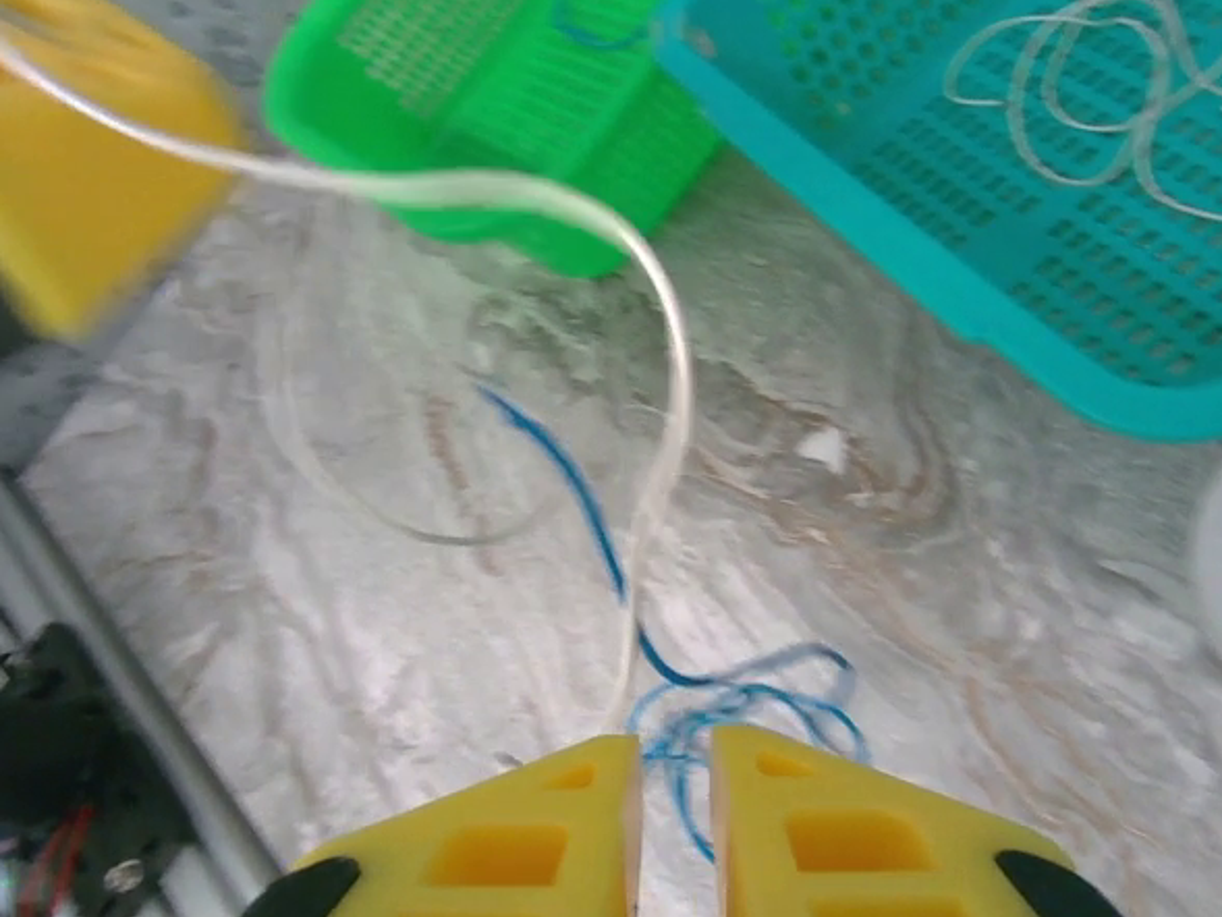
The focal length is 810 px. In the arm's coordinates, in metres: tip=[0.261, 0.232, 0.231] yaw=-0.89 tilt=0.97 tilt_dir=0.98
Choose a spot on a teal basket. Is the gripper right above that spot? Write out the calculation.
Teal basket: pixel (1177, 326)
Where the gripper would land: (933, 825)
Error right in the image ≈ 0.114 m
Error up in the image ≈ 0.160 m
Image right, in the arm's axes = (cos(yaw), sin(yaw)) = (cos(-0.89), sin(-0.89)) = (0.629, -0.777)
Image up, in the arm's axes = (-sin(yaw), cos(yaw)) = (0.777, 0.629)
Move = error right · image right + error up · image up = 0.114 · (0.629, -0.777) + 0.160 · (0.777, 0.629) = (0.196, 0.012) m
New position = tip + move = (0.261, 0.232) + (0.196, 0.012) = (0.457, 0.244) m
Distance to move = √(0.196² + 0.012²) = 0.196 m
Lined up (within 0.02 m)? 0.196 ≥ 0.02, so no
